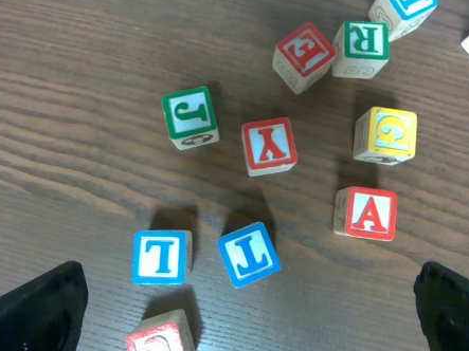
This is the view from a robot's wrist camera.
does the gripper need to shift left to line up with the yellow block nope
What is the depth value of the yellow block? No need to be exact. Around 8 inches.
